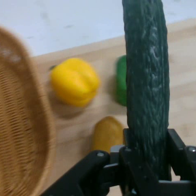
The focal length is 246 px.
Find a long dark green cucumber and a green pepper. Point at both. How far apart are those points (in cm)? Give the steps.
Long dark green cucumber: pixel (146, 78), depth ≈ 15.3 cm
Green pepper: pixel (120, 79), depth ≈ 41.7 cm
Difference across the image ≈ 1.9 cm
Depth difference = 41.7 - 15.3 = 26.4 cm
Distance = sqrt(difference across the image^2 + depth difference^2) = sqrt(1.9^2 + 26.4^2) = 26.5 cm
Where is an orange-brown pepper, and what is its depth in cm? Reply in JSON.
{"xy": [107, 132], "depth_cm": 37.3}
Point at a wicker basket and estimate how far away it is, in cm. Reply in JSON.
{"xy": [6, 114], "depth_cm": 43.8}
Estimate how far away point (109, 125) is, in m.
0.378
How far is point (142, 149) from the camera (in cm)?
15.5
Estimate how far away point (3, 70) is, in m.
0.472
